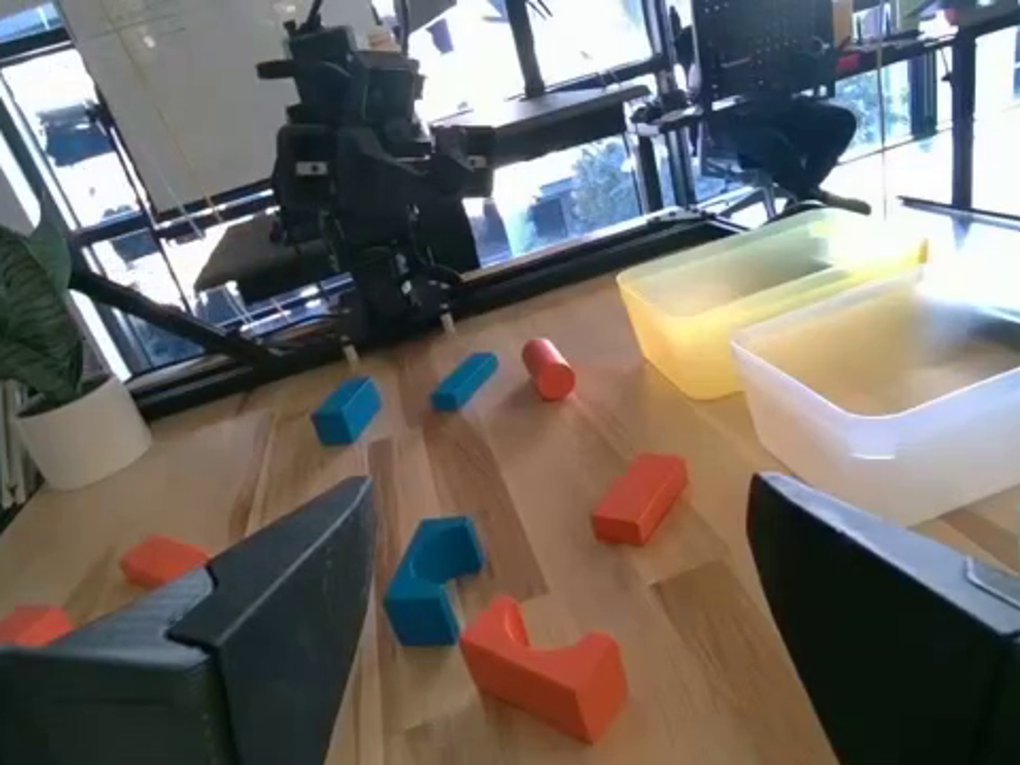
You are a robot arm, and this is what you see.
Q: What's the grasp width for the red-orange bar @ 634,506? Answer in m. Leave out the unit.
A: 0.03
Q: Seen from the camera, which is farther off, the red cylinder @ 549,370 or the red-orange bar @ 634,506?
A: red cylinder
